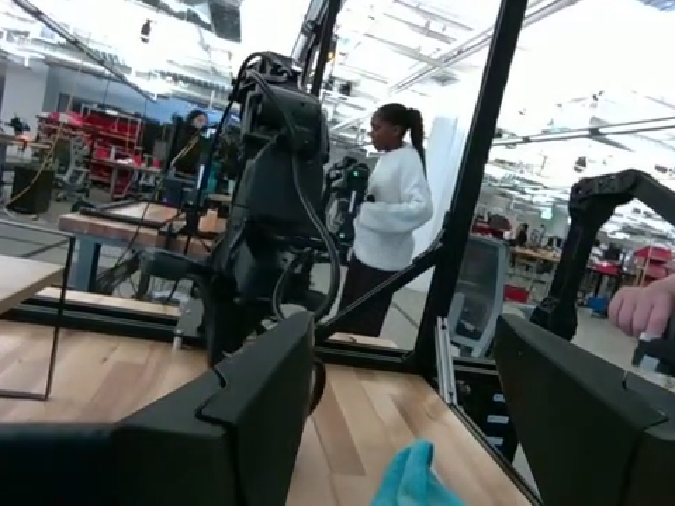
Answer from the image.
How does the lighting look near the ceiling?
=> Very bright and overexposed
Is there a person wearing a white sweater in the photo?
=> Yes, a person in a white sweater is standing behind the black frame.
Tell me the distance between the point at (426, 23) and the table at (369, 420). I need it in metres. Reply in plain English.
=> The point at (426, 23) and the table at (369, 420) are 4.33 metres apart.
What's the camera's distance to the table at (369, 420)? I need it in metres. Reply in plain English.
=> The table at (369, 420) sits 0.60 metres from the camera.
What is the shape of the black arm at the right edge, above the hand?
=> Bent, like a hook
